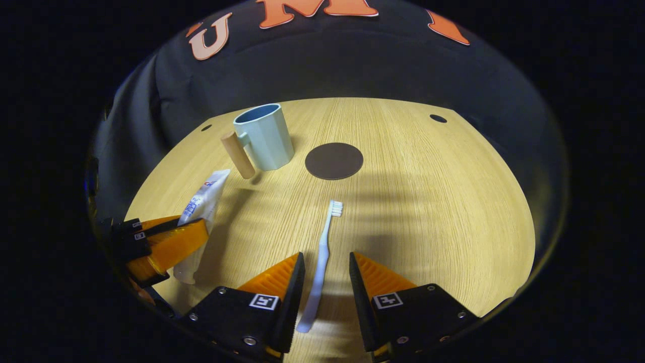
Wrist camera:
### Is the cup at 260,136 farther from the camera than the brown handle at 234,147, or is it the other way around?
That's the cup.

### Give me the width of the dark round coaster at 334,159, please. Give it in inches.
It measures about 3.6 inches.

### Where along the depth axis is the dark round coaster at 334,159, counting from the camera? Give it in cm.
That's 25.0 centimetres.

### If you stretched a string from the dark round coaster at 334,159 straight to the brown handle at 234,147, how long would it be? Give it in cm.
About 15.2 centimetres.

